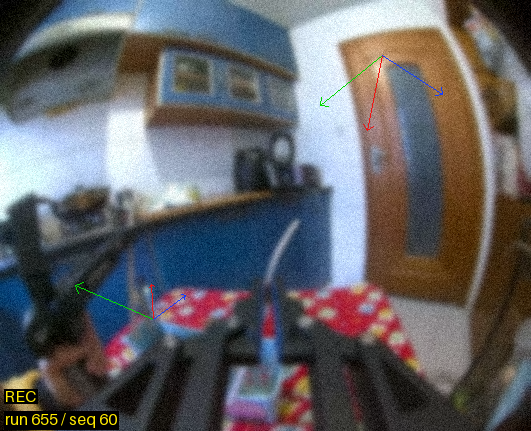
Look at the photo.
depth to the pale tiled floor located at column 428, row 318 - 883 millimetres
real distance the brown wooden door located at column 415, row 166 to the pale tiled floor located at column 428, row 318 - 961 millimetres
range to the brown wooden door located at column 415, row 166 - 958 millimetres
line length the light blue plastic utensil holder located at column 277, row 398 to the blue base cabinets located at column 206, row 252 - 688 millimetres
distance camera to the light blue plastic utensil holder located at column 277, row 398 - 166 millimetres
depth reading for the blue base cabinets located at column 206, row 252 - 798 millimetres
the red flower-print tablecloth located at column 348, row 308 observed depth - 380 millimetres
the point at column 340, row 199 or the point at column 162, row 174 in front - the point at column 162, row 174
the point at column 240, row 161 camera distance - 1216 millimetres
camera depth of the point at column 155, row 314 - 235 millimetres
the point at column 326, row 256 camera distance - 1508 millimetres
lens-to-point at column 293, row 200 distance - 1165 millimetres
